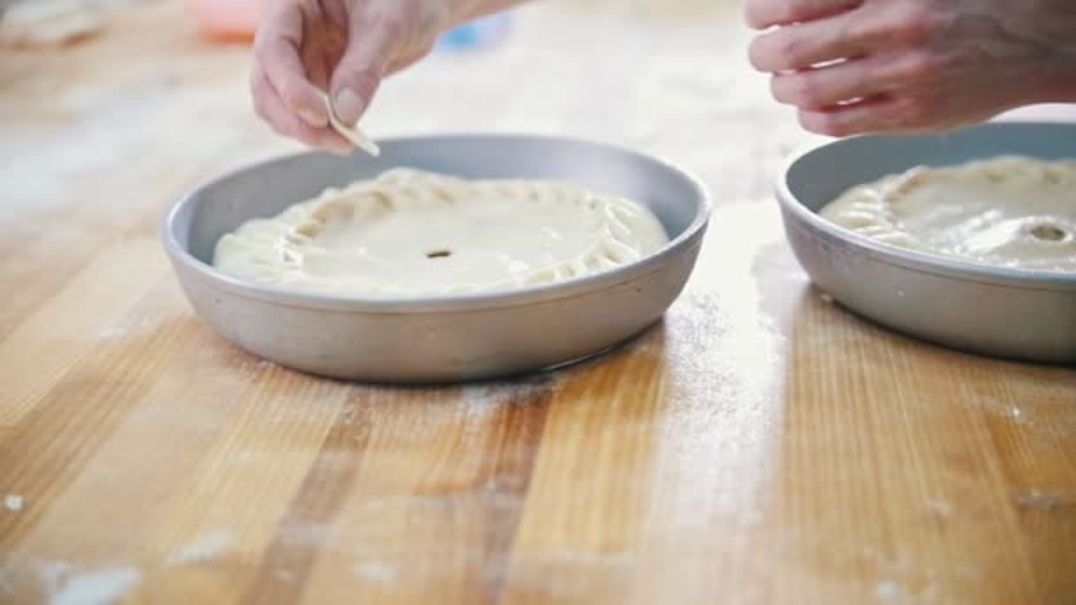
(1) What's the distance from my viewpoint to the raw pie dough at [441, 237]?
Solution: 91.4 cm
(2) I want to know how far the metal pie pan rim at [464, 298] is from the camera.
Solution: 75.9 cm
(3) Between the surface at [733, 145] and the metal pie pan rim at [464, 298], what's the distance?
Solution: 43.9 cm
